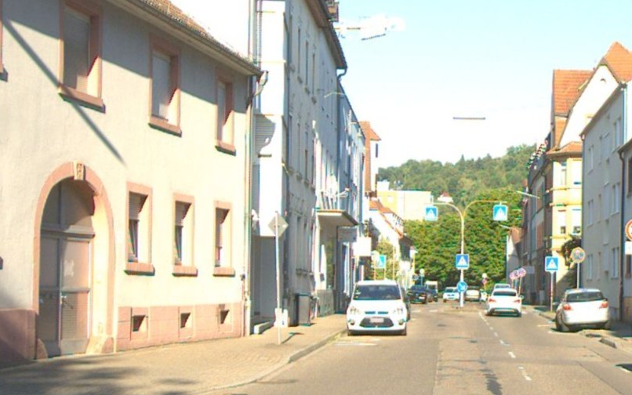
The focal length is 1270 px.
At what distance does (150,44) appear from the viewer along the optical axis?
2753 centimetres

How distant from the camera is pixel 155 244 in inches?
1094

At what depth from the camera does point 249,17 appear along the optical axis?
111 feet

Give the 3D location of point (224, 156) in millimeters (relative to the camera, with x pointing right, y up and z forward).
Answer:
(-2252, 958, 31942)

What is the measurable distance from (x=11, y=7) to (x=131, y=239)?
243 inches

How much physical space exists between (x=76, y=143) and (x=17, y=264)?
305 centimetres

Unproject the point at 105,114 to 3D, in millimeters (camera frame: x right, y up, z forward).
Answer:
(-4060, 1517, 25246)

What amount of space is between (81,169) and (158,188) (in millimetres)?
3839

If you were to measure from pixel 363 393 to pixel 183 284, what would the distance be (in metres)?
11.8

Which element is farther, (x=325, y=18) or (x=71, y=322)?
(x=325, y=18)

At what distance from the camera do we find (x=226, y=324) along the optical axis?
104ft

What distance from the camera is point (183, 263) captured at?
29.8 meters

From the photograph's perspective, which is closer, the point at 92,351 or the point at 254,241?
the point at 92,351

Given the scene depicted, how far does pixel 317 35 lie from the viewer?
5083 cm

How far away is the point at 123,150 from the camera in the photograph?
26087 millimetres

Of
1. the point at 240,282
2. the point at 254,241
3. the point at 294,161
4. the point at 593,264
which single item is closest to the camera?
the point at 240,282

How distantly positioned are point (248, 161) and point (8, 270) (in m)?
12.6

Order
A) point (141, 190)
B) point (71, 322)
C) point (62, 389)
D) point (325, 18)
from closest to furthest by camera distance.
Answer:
point (62, 389) → point (71, 322) → point (141, 190) → point (325, 18)

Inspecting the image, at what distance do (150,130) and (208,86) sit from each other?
3.73 metres

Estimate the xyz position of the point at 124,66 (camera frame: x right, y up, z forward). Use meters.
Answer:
(-3.81, 2.49, 26.16)

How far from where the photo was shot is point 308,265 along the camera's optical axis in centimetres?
4811

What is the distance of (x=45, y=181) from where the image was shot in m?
22.9

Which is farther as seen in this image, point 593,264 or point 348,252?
point 348,252
